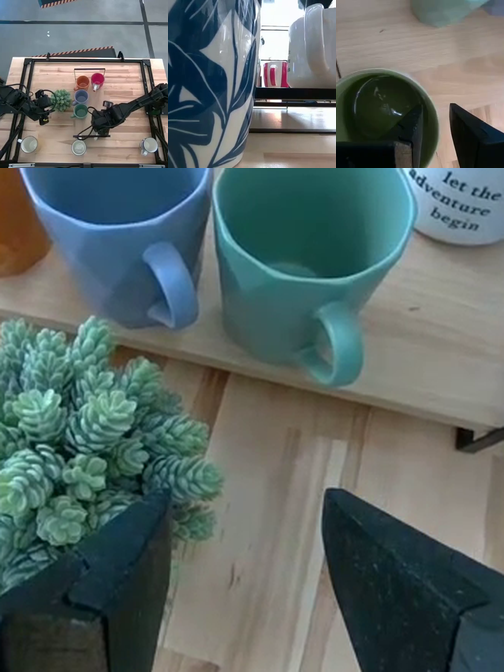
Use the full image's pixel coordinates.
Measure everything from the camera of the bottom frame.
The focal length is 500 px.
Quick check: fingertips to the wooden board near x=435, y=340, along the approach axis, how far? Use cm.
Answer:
The wooden board near x=435, y=340 is 20.5 cm ahead.
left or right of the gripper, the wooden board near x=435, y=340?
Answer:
Looks like right.
